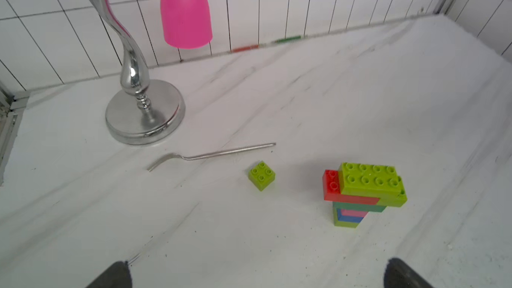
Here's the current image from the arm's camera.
The longest visible dimension of the wider lime brick at <372, 180> is 77 mm.
Measured point to point, the thin silver metal utensil at <166, 157> and the wider lime brick at <372, 180> are 322 mm apart.
Relative to the camera, the thin silver metal utensil at <166, 157> sits at a depth of 441 mm.
The distance between the camera and the small lime brick at <262, 174> comes out to 404 mm.
